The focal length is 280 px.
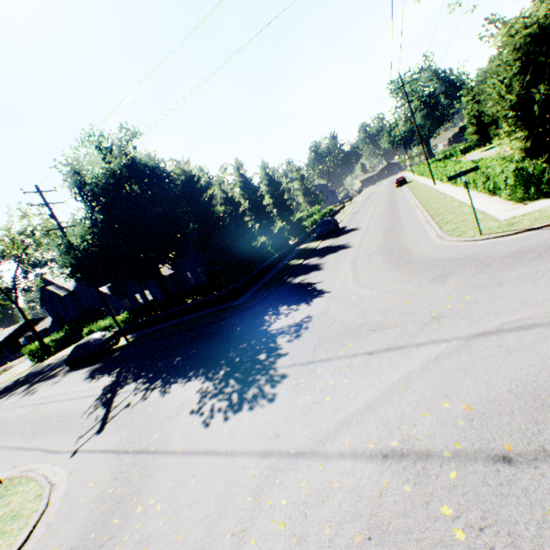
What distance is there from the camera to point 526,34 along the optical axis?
24.4 ft

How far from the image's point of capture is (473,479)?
3273 mm

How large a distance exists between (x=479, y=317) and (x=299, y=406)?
4.37m

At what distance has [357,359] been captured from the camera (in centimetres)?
649

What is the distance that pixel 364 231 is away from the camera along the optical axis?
22281 mm

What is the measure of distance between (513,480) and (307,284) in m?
11.6

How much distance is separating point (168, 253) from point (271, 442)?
2009cm

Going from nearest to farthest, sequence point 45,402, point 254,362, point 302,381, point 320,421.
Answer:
point 320,421
point 302,381
point 254,362
point 45,402

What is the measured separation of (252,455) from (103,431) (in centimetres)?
627

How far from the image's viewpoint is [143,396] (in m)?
9.90

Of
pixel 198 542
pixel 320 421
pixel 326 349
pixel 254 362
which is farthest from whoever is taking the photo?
pixel 254 362

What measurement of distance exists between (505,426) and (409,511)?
173 cm

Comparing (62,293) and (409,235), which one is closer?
(409,235)

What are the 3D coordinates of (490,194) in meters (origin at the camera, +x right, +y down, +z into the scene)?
(11.72, -4.37, 14.97)

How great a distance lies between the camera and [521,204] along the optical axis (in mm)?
11727

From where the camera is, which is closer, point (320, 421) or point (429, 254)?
point (320, 421)

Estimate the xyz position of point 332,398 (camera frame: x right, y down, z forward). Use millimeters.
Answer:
(1168, 2521, 5621)

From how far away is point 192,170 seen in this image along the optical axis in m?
20.5

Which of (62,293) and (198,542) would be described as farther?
(62,293)

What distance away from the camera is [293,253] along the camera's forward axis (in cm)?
2769

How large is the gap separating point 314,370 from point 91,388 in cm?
1257

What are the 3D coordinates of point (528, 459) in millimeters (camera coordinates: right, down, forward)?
(2969, 2163, 3227)

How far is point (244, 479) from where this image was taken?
4664 mm
